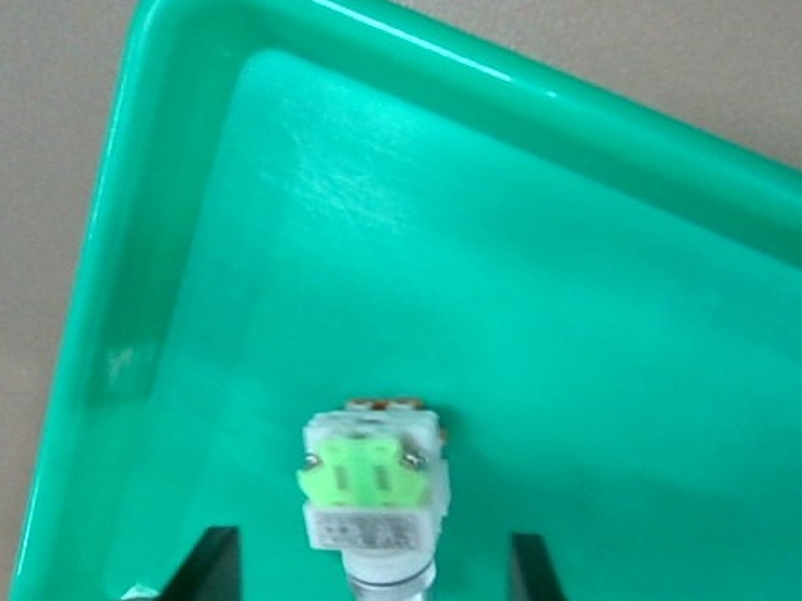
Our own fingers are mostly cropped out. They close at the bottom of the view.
Query: Measured only along the gripper's pointing direction, how far away from the fingertips is the green tray located at [176, 210] (cm)?
Result: 4.9 cm ahead.
Query: How far to go forward till I'm level with the green block located at [373, 498] (cm)?
Result: Approx. 3.0 cm.
Query: Is it an upward or downward move in the gripper's image to point at the green block located at [373, 498]?
Result: Looks like up.
